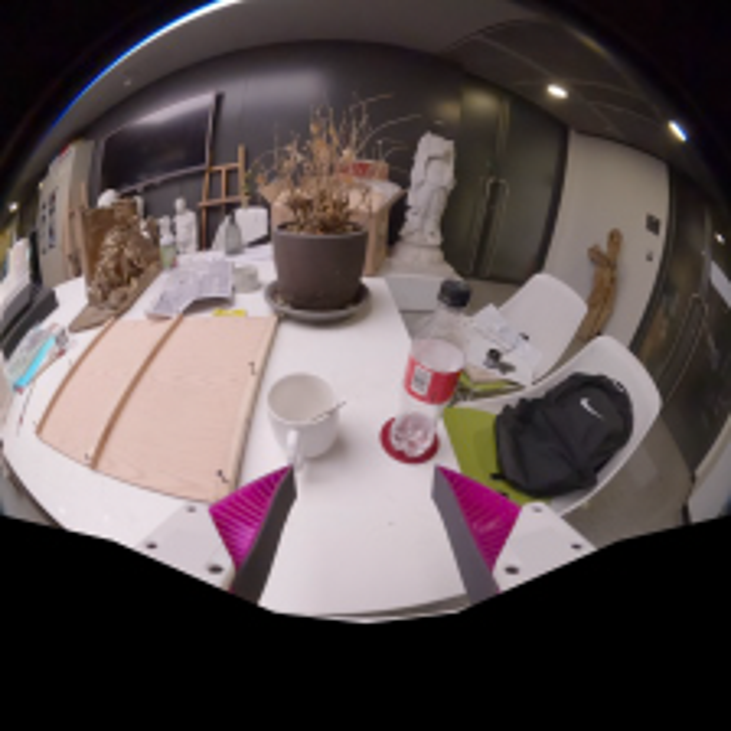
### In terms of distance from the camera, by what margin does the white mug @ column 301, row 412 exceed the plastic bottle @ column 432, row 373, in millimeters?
~124 mm

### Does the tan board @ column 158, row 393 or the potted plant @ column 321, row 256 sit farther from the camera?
the potted plant

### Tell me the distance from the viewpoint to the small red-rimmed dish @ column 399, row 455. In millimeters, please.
~383 mm

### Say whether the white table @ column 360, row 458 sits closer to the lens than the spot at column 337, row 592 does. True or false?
false

